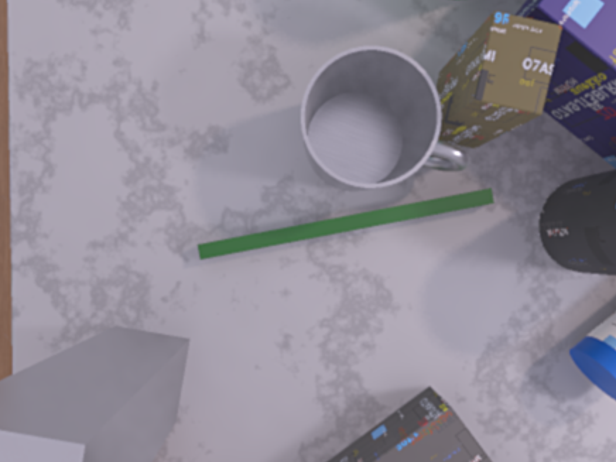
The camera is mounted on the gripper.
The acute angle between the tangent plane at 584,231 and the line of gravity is 0 deg.
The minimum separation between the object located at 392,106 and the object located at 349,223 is 1.6 cm.
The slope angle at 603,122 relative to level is 90 deg.
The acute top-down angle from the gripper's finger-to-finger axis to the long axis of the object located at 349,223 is 11 deg.
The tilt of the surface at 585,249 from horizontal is 90 deg.
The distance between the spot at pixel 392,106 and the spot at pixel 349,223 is 9.5 cm.
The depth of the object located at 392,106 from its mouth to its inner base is 7.0 cm.
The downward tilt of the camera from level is 86 deg.
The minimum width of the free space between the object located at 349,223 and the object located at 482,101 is 3.2 cm.
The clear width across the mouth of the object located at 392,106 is 8.4 cm.
